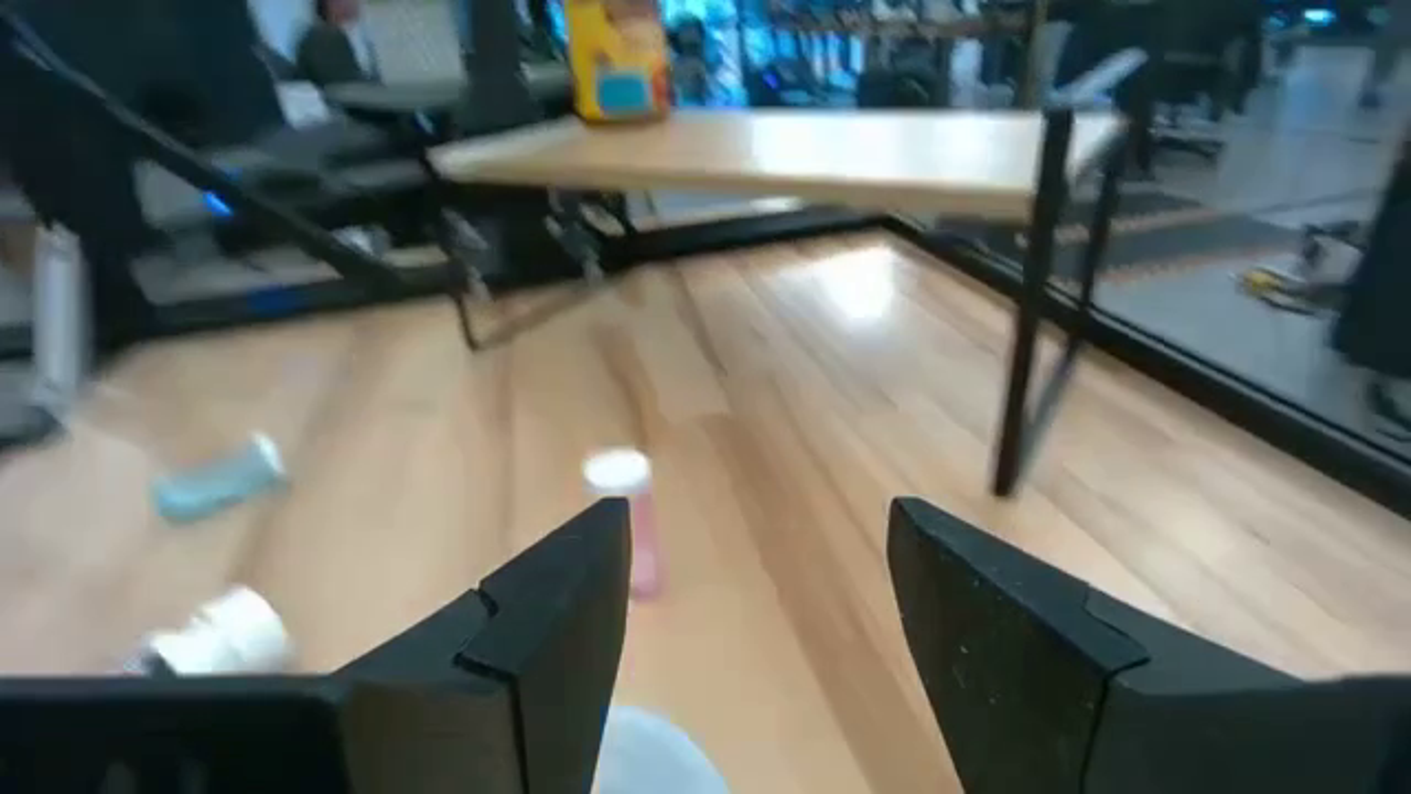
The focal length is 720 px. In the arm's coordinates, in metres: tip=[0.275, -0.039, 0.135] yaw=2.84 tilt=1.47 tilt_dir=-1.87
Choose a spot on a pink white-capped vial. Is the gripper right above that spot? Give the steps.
Pink white-capped vial: pixel (620, 466)
Where the gripper would land: below the image
Error right in the image: about -0.048 m
Error up in the image: about 0.156 m
Image right, in the arm's axes = (cos(yaw), sin(yaw)) = (cos(2.84), sin(2.84)) = (-0.955, 0.297)
Image up, in the arm's axes = (-sin(yaw), cos(yaw)) = (-0.297, -0.955)
Move = error right * image right + error up * image up = -0.048 * (-0.955, 0.297) + 0.156 * (-0.297, -0.955) = (0.000, -0.163) m
New position = tip + move = (0.275, -0.039) + (0.000, -0.163) = (0.275, -0.202) m
Length of the move = sqrt(0.000^2 + (-0.163)^2) = 0.163 m
Lined up (within 0.02 m)? 0.163 >= 0.02, so no
